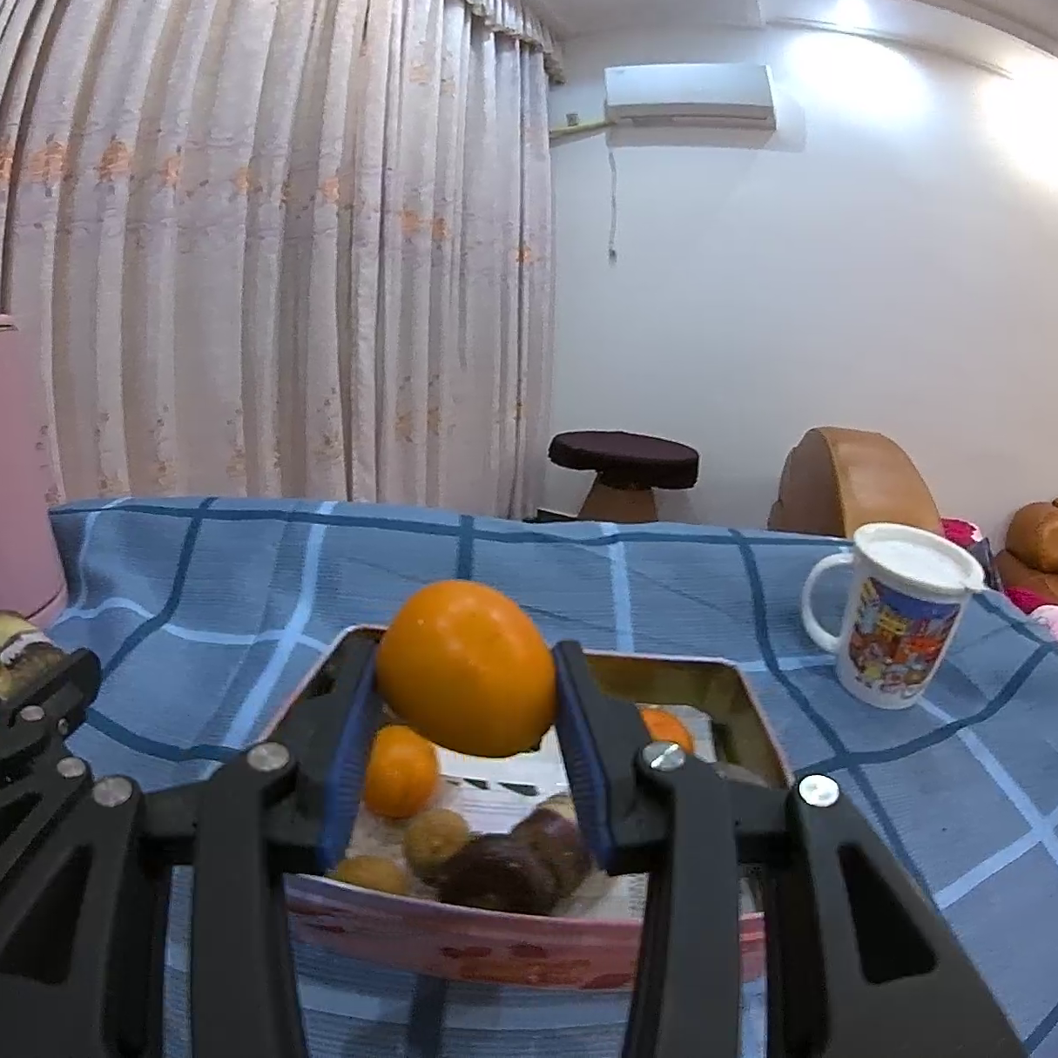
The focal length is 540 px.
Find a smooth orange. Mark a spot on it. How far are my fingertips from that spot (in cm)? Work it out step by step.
Where the fingertips would meet: at (465, 669), depth ≈ 12.9 cm
Smooth orange: at (465, 666), depth ≈ 10.0 cm
Forward = object depth - fingertip depth = 10.0 - 12.9 = -2.9 cm
Right of the fingertips ≈ 0.0 cm
Down from the fingertips ≈ -0.9 cm
Total distance = √(forward² + right² + down²) = √((-2.9)² + 0.0² + (-0.9)²) = 3.0 cm
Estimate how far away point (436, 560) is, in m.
0.360
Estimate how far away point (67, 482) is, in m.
0.879
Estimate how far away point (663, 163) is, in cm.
196.4
